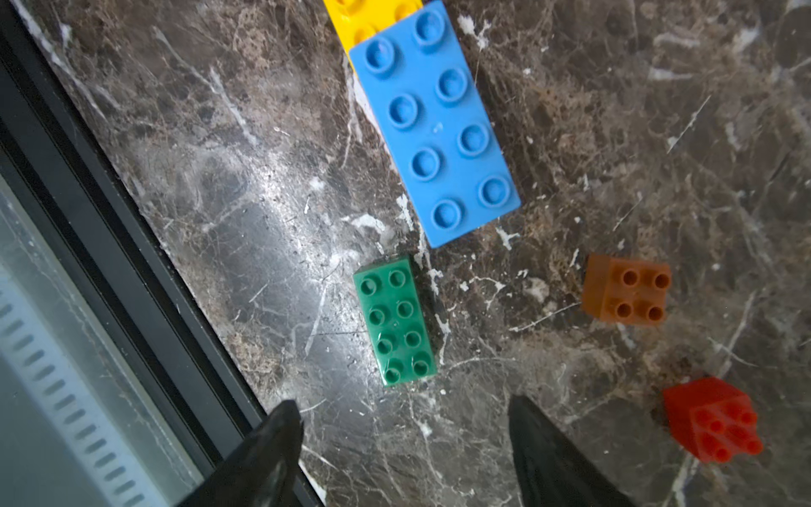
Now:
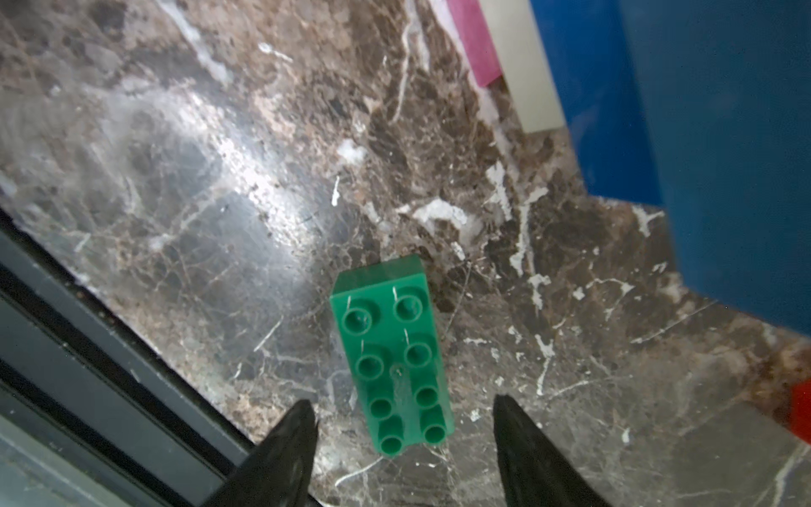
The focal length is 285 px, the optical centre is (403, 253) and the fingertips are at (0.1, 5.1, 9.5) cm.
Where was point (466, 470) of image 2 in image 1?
[388, 423]
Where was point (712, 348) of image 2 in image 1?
[579, 344]
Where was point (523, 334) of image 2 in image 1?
[426, 312]
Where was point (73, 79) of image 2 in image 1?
[183, 141]
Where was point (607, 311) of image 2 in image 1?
[487, 302]
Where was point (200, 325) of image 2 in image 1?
[220, 280]
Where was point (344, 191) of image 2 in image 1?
[311, 205]
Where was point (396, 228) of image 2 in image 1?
[341, 230]
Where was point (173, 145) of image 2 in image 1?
[224, 174]
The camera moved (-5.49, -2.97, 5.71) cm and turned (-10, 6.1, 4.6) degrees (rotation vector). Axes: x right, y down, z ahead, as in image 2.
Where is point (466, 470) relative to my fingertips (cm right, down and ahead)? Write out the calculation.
Same point in image 1: (388, 423)
Lens distortion: small
With the camera's turn undone = (388, 423) rotated by (10, -6.1, -4.6) degrees = (371, 364)
Disparity in y = 364 - 470 = -106 px
Pixels from centre = 364 - 253 = 111 px
Depth = (focal length × move down - pixels from centre × move ahead) / disparity = (285 × (-2.97) - 111 × 5.71) / (-106) = (-846.45 - 633.81) / (-106) = -1480.26 / (-106) = 14.0 cm
Right of the camera ≈ 3.1 cm
Down from the camera ≈ 10.0 cm
From the fingertips = (right, down, depth) - fingertips = (3.1, 10.0, 14.0) - (0.1, 5.1, 9.5) = (3.0, 4.9, 4.5) cm
Would closing now pinch that exact spot? no
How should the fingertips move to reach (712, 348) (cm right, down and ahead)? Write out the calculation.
Same point in image 1: (579, 344)
Lens distortion: small
With the camera's turn undone = (579, 344) rotated by (10, -6.1, -4.6) degrees = (539, 276)
Disparity in x = 539 - 712 = -173 px
Pixels from centre = 539 - 403 = 136 px
Depth = (focal length × move right - pixels from centre × move ahead) / disparity = (285 × (-5.49) - 136 × 5.71) / (-173) = (-1564.65 - 776.56) / (-173) = -2341.21 / (-173) = 13.5 cm
Right of the camera ≈ 14.7 cm
Down from the camera ≈ 4.2 cm
From the fingertips = (right, down, depth) - fingertips = (14.7, 4.2, 13.5) - (0.1, 5.1, 9.5) = (14.6, -0.9, 4.0) cm
Would closing now pinch that exact spot? no
